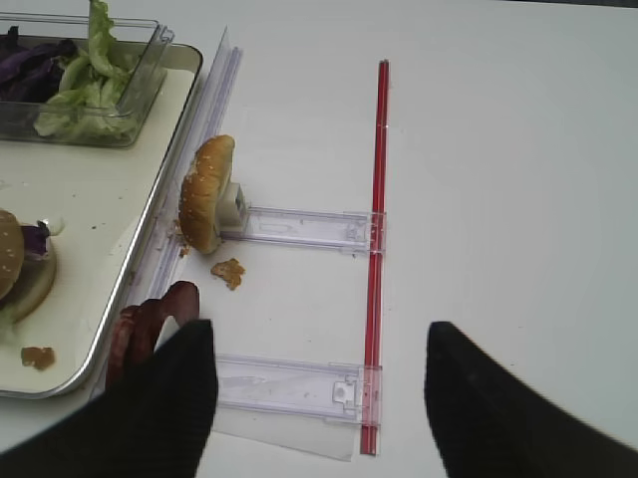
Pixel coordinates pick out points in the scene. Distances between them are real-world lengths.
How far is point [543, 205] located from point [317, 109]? 229 mm
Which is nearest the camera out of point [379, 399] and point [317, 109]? point [379, 399]
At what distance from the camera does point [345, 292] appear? 371 mm
